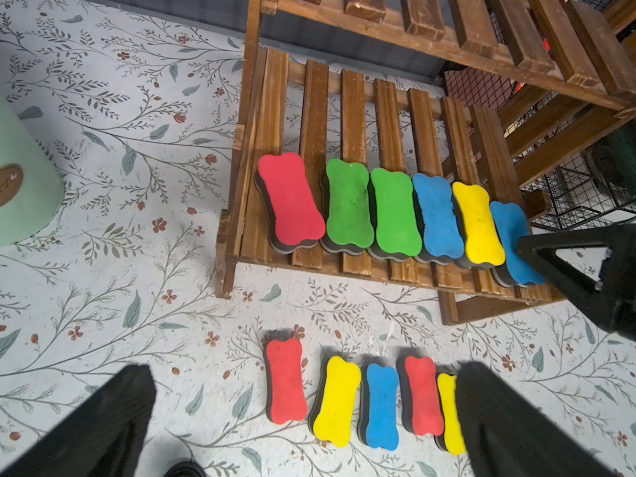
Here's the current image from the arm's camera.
Euclidean distance to the blue eraser near (381, 433) from fingertips:
0.296 m.
estimated depth of the yellow eraser near (343, 373):
0.338 m.
the red eraser near (282, 351) distance from viewpoint:
0.330 m.
